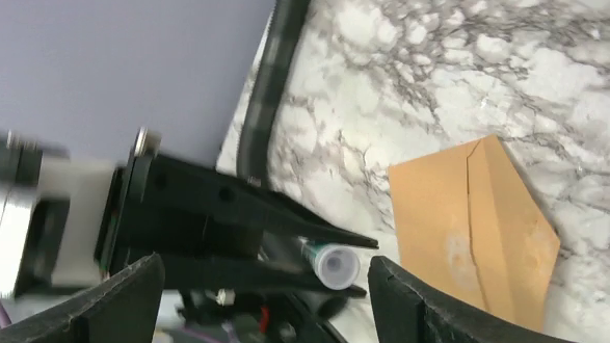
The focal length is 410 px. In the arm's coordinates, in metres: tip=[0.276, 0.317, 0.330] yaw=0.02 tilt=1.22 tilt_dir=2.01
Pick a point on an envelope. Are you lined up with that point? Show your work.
Envelope: at (475, 234)
Where the gripper would land if it went straight down: (356, 265)
Error right in the picture ~ -0.054 m (measured parallel to the ground, though from here the point appears right of the landing spot)
Error up in the picture ~ 0.033 m
Picture right, in the arm's axes = (cos(yaw), sin(yaw)) = (cos(0.02), sin(0.02)) = (1.000, 0.020)
Picture up, in the arm's axes = (-sin(yaw), cos(yaw)) = (-0.020, 1.000)
Move = error right * picture right + error up * picture up = -0.054 * (1.000, 0.020) + 0.033 * (-0.020, 1.000) = (-0.055, 0.032) m
Goal = tip + move = (0.276, 0.317) + (-0.055, 0.032) = (0.221, 0.349) m
Distance to move = sqrt((-0.055)**2 + 0.032**2) = 0.064 m
Lined up (within 0.02 m)? 0.064 >= 0.02, so no
